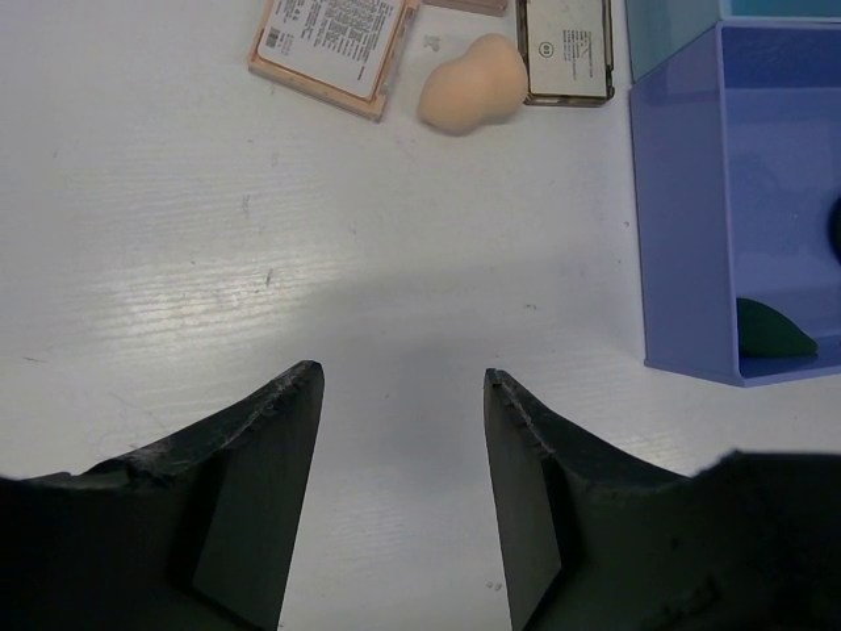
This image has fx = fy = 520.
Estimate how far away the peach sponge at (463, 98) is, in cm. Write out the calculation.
True span ≈ 5.5 cm
Opposite edges: (427, 124), (521, 58)
Span in the image = √((521 − 427)² + (124 − 58)²) = 115 px
Depth = focal length × true span ÷ span in the image = 520 × 5.5 ÷ 115 = 24.9 cm
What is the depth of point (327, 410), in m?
0.27
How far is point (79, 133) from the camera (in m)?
0.25
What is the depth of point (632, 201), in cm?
30.2
